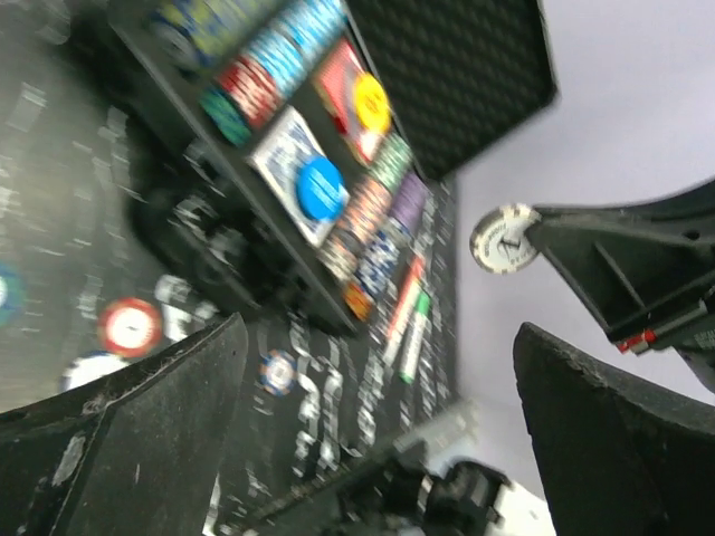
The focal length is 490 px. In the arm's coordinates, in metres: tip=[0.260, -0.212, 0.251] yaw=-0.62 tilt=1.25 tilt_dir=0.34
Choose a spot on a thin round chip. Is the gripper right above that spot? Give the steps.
Thin round chip: at (502, 250)
Where the gripper would land: (17, 306)
Gap right in the image ≈ 0.120 m
Gap up in the image ≈ 0.032 m
Image right, in the arm's axes = (cos(yaw), sin(yaw)) = (cos(-0.62), sin(-0.62)) = (0.814, -0.581)
Image up, in the arm's axes = (-sin(yaw), cos(yaw)) = (0.581, 0.814)
Move = gap right × image right + gap up × image up = 0.120 × (0.814, -0.581) + 0.032 × (0.581, 0.814) = (0.116, -0.044) m
Goal = tip + move = (0.260, -0.212) + (0.116, -0.044) = (0.376, -0.256) m
Distance to move = √(0.116² + (-0.044)²) = 0.124 m
Lined up (within 0.02 m)? 0.124 ≥ 0.02, so no
